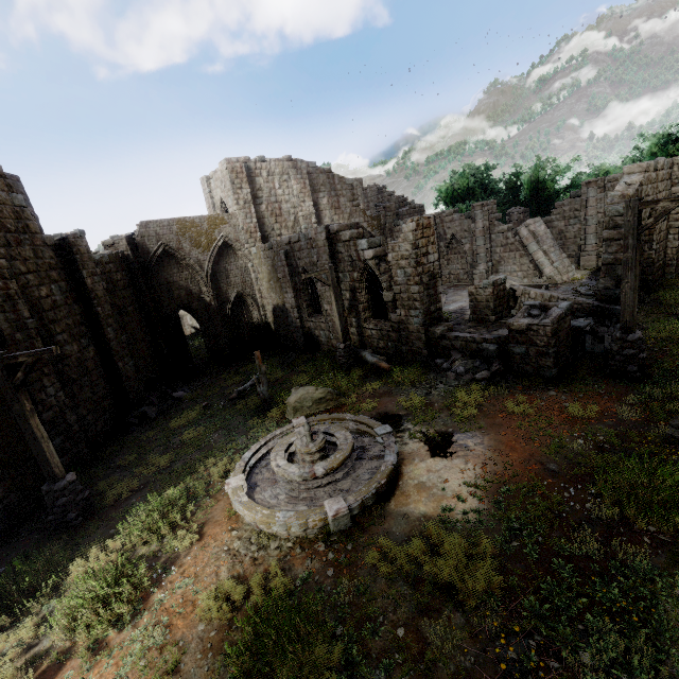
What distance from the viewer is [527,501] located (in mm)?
6309

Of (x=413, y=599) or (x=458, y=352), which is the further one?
(x=458, y=352)

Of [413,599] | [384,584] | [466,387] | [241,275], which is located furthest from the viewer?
[241,275]

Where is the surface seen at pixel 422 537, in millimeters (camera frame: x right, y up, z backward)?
(1500, -3563, -6113)

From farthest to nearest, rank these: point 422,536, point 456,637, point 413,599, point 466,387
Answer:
point 466,387
point 422,536
point 413,599
point 456,637

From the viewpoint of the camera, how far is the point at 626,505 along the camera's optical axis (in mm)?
5676

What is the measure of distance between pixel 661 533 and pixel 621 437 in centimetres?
258

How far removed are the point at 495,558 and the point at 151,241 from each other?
22346mm

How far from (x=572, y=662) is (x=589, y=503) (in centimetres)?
272

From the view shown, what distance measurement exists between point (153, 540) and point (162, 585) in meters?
1.42

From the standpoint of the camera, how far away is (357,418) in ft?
32.0

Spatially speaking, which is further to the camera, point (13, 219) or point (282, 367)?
point (282, 367)

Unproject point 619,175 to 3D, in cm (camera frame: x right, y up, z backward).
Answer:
(1835, 1076, -2228)

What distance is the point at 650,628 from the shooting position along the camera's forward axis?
424 centimetres

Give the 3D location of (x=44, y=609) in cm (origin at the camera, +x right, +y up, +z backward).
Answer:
(-558, -510, -641)

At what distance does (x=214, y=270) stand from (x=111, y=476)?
609 inches

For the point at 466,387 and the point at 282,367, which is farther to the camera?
the point at 282,367

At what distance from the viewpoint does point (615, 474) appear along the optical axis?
625 centimetres

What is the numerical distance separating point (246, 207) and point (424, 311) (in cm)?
1670

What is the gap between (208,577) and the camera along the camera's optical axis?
6285 mm

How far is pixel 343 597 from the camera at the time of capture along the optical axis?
5.24m

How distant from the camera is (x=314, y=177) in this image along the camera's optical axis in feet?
89.8

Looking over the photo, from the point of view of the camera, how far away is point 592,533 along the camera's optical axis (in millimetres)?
5547
